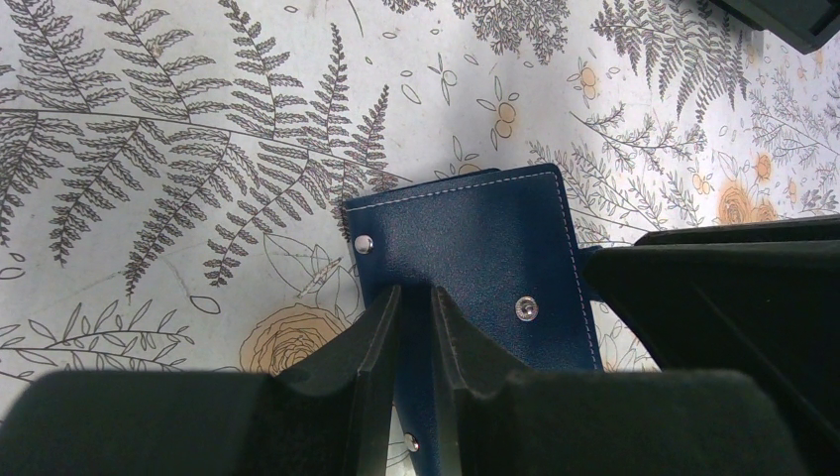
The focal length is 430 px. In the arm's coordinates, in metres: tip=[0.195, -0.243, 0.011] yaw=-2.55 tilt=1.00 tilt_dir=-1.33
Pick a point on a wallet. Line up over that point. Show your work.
Wallet: at (471, 233)
Where the gripper would land: (414, 295)
Error right in the picture ≈ 0.019 m
Error up in the picture ≈ 0.022 m
Picture right, in the arm's axes = (cos(yaw), sin(yaw)) = (cos(-2.55), sin(-2.55)) = (-0.830, -0.558)
Picture up, in the arm's axes = (-sin(yaw), cos(yaw)) = (0.558, -0.830)
Move = error right × picture right + error up × picture up = 0.019 × (-0.830, -0.558) + 0.022 × (0.558, -0.830) = (-0.003, -0.029) m
New position = tip + move = (0.195, -0.243) + (-0.003, -0.029) = (0.192, -0.272) m
Length of the move = √((-0.003)² + (-0.029)²) = 0.029 m
Already lined up (within 0.02 m)? 0.029 ≥ 0.02, so no
